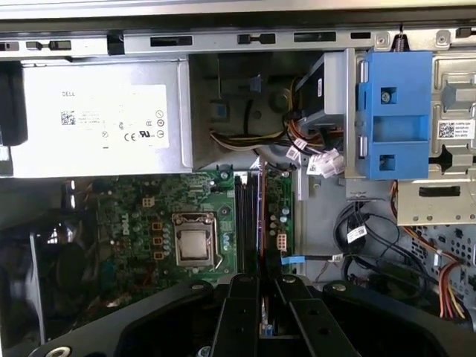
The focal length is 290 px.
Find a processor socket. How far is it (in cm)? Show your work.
Pixel: (195, 228)
Opposite edges: (193, 212), (198, 266)
Span in the image = √((198 - 193)² + (266 - 212)²) = 54 px
Real span ≈ 6.7 cm
Depth = focal length × real span / span in the image = 290 × 6.7 / 54 = 36.0 cm
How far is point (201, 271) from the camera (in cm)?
36.3
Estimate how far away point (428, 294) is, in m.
0.304
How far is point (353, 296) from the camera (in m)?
0.103
